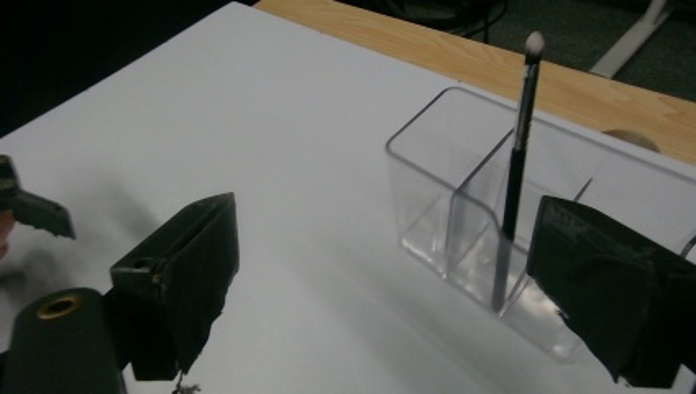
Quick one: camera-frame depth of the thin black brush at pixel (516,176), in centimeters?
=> 15.9
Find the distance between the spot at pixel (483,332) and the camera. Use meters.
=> 0.217
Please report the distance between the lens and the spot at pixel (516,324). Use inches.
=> 8.2
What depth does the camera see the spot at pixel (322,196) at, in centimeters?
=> 29.9
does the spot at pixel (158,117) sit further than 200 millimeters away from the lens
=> Yes
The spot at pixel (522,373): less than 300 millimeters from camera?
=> Yes
